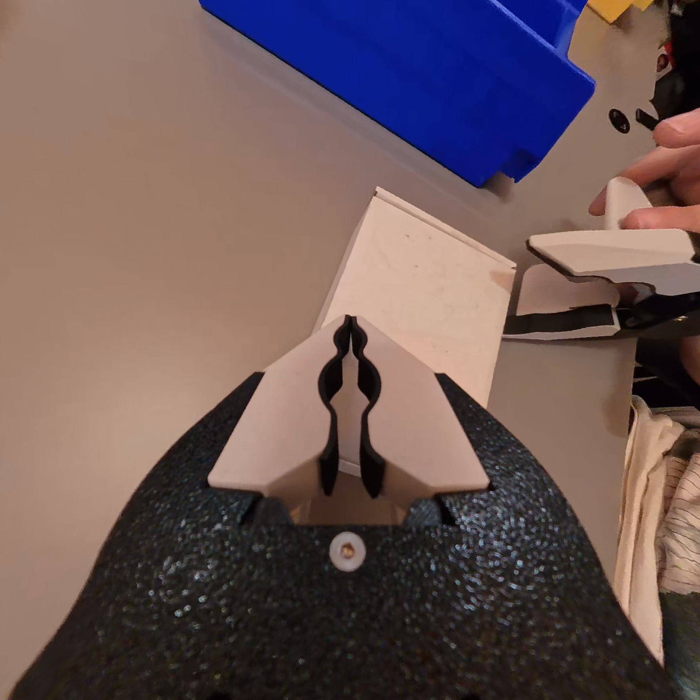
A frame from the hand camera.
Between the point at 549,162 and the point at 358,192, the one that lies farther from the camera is the point at 549,162.
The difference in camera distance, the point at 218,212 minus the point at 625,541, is -92 mm.
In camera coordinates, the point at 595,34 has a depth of 392 mm.
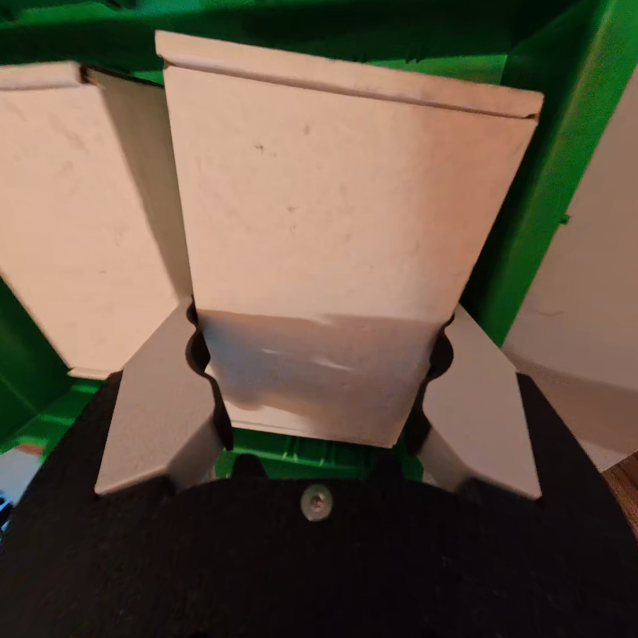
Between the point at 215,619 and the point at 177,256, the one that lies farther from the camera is the point at 177,256.
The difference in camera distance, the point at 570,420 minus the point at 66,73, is 116 mm.
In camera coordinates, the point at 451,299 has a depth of 102 mm.
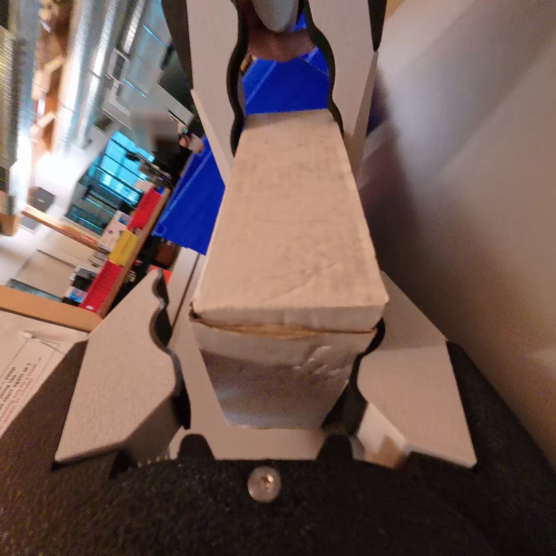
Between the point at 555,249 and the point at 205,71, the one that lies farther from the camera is the point at 205,71.
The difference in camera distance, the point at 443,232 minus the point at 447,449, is 97 mm.
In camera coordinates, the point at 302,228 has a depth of 91 mm.
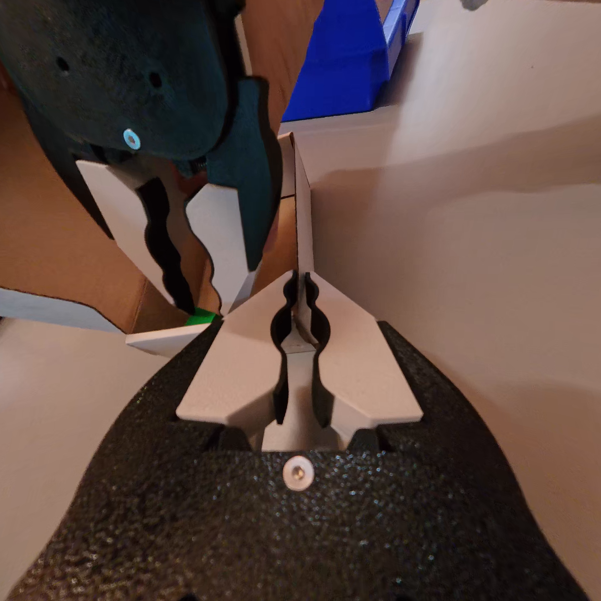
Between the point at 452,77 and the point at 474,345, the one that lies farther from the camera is the point at 452,77.
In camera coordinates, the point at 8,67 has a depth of 79 mm.
